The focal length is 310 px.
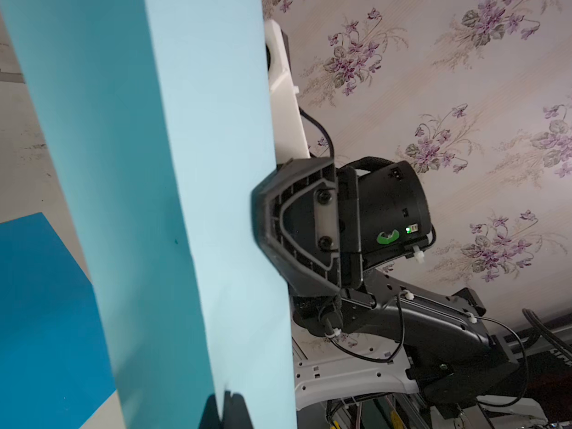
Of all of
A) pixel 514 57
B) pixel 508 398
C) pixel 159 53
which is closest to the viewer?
pixel 159 53

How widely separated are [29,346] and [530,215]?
85.8 centimetres

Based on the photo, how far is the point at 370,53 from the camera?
0.673 meters

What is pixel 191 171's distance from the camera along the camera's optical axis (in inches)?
2.99

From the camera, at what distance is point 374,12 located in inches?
25.84

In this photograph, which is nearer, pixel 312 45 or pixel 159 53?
pixel 159 53

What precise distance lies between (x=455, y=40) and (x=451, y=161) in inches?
7.87

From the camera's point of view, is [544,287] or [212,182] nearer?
[212,182]

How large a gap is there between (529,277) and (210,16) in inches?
30.94

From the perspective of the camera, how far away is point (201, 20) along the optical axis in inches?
2.88

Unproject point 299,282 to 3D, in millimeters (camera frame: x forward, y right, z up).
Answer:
(157, 5, -32)

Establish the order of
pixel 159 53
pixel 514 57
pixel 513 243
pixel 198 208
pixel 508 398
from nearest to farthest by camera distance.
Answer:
pixel 159 53, pixel 198 208, pixel 508 398, pixel 514 57, pixel 513 243

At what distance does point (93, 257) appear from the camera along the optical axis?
3.42 inches

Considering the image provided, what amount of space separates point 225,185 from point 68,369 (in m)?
0.460

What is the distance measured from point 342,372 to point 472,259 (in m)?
0.379

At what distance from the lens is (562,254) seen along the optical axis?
26.15 inches

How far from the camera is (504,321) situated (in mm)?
716

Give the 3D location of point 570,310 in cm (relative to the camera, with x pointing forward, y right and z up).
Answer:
(68.0, 51.3, -17.2)

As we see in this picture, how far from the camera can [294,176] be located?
0.471 ft

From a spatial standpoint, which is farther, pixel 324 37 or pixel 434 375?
pixel 324 37

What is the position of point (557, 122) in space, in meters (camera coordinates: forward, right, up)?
(0.627, 0.441, 0.141)

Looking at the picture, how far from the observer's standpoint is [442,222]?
0.707 meters

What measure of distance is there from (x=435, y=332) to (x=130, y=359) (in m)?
0.327
